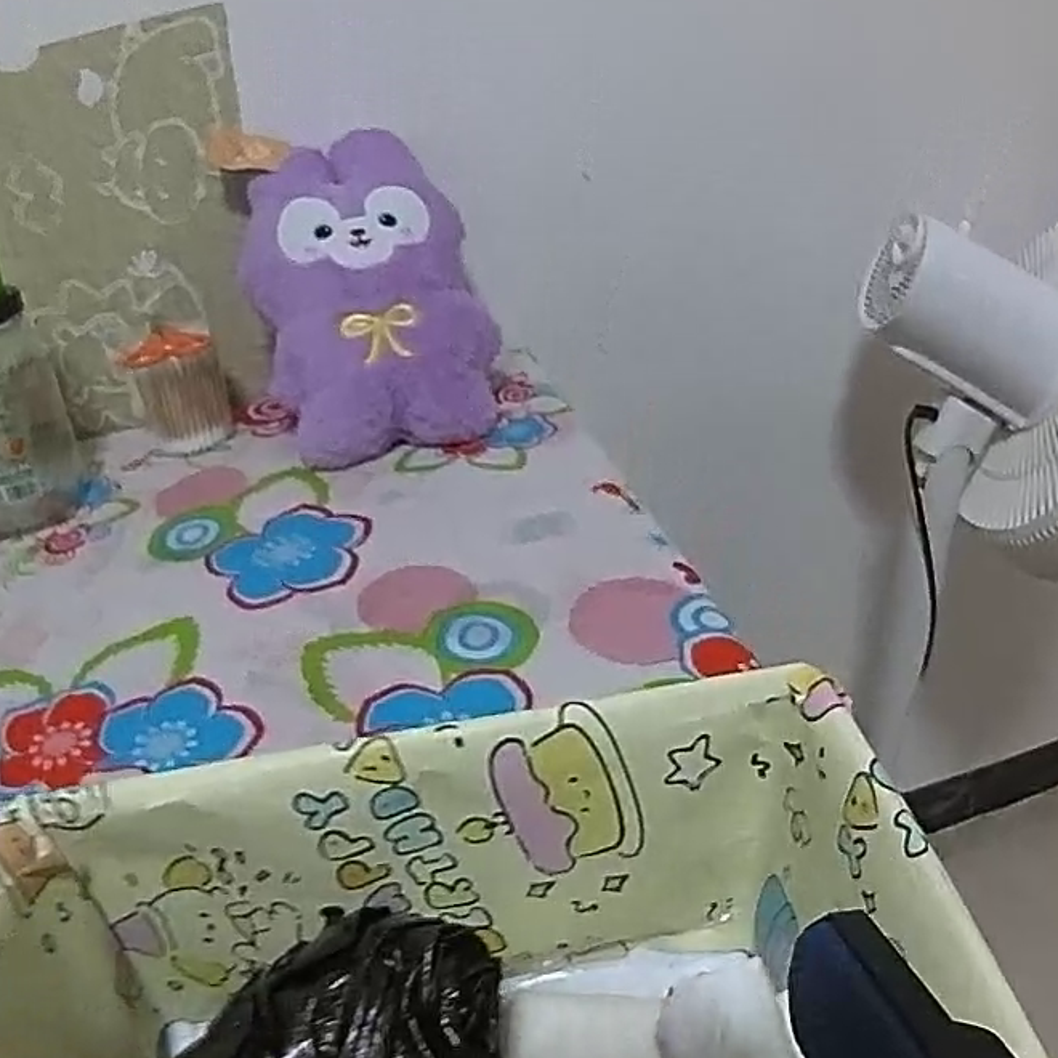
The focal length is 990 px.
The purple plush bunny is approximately 0.117 m in width.
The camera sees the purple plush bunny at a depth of 0.538 m.
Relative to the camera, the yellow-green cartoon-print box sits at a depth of 0.226 m.
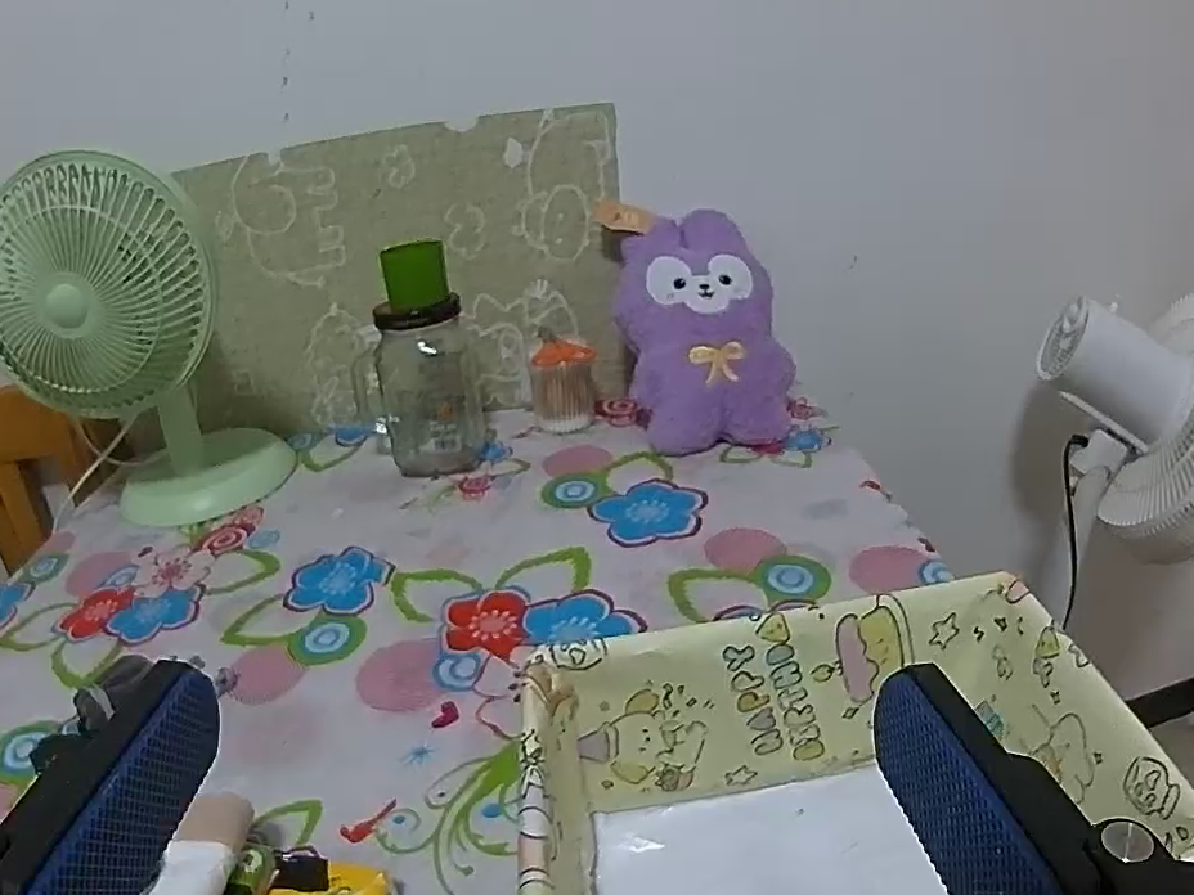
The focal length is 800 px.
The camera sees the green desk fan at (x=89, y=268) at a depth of 0.493 m.
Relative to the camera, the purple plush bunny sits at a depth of 0.637 m.
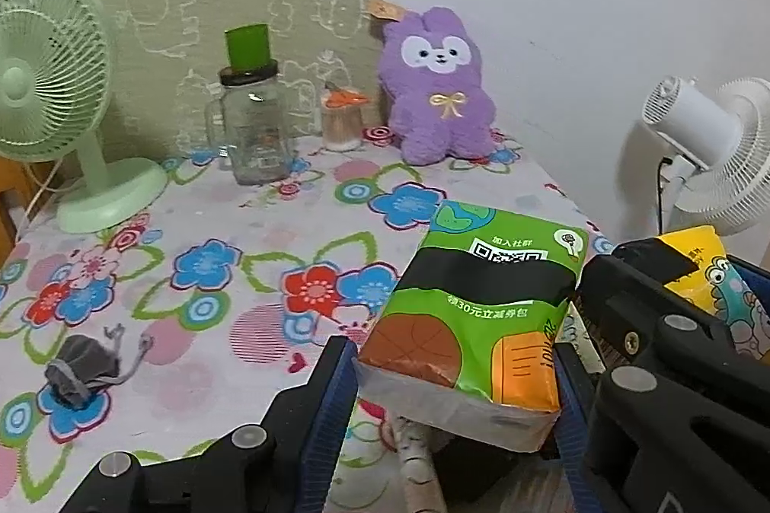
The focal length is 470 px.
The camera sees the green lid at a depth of 0.457 m.
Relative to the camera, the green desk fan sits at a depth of 0.332 m.
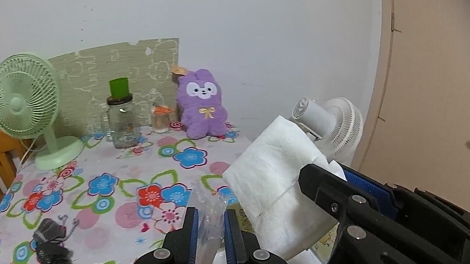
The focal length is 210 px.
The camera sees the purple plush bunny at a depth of 0.579 m.
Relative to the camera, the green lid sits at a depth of 0.470 m.
